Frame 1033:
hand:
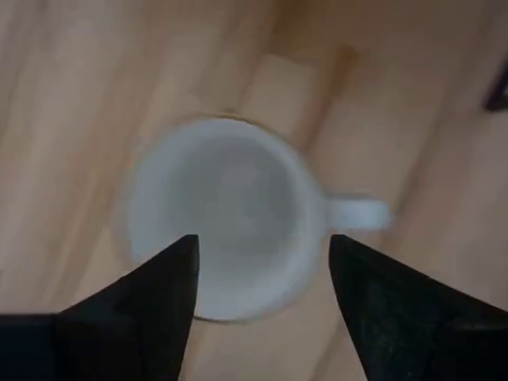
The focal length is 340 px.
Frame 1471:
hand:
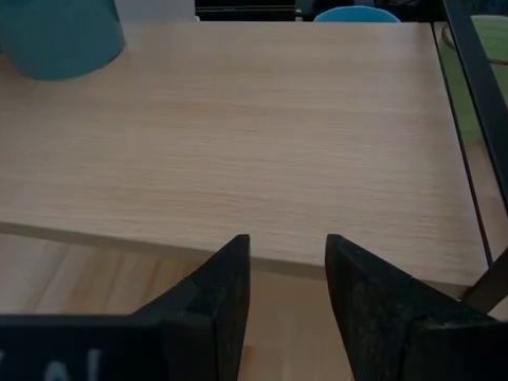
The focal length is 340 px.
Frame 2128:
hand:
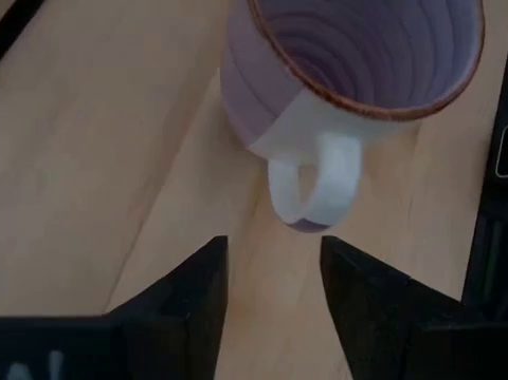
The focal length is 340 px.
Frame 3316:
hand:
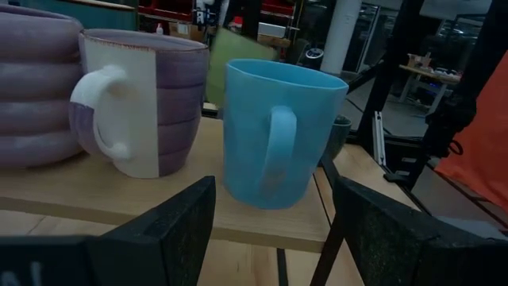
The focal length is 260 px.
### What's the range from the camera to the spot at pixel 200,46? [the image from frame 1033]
10.2 inches

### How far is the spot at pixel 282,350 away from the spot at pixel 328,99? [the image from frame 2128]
5.7 inches

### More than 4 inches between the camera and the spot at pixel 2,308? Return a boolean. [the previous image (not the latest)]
true

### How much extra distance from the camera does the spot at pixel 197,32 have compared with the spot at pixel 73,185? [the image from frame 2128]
1.3 inches

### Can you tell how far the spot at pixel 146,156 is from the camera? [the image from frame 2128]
7.1 inches

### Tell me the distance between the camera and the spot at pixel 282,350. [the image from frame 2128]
7.2 inches

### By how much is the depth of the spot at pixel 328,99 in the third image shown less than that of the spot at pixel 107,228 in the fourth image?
8.9 inches

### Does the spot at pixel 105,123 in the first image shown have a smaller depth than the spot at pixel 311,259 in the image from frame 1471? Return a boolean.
false

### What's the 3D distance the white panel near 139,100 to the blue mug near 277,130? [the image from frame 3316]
3.6 inches

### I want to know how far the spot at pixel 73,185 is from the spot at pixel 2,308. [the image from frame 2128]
2.5 inches

